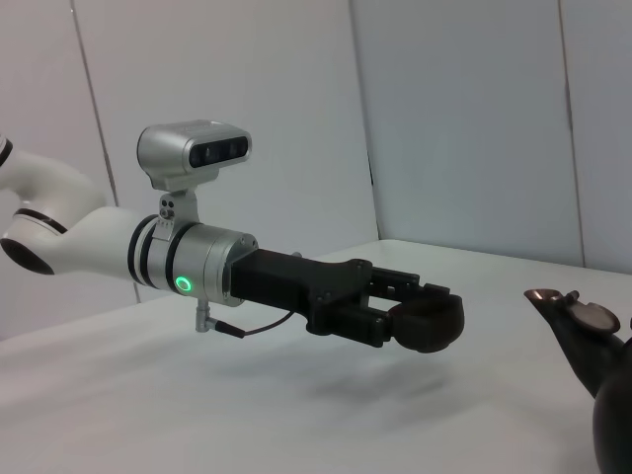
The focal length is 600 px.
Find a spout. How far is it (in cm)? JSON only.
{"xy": [591, 348], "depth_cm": 28.6}
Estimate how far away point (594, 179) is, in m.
0.642
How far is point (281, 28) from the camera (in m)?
0.867
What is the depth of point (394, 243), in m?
0.960
